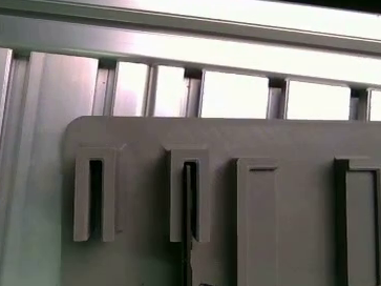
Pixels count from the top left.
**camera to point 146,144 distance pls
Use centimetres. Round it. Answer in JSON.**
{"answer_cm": 18}

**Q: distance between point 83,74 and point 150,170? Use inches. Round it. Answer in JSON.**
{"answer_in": 2}

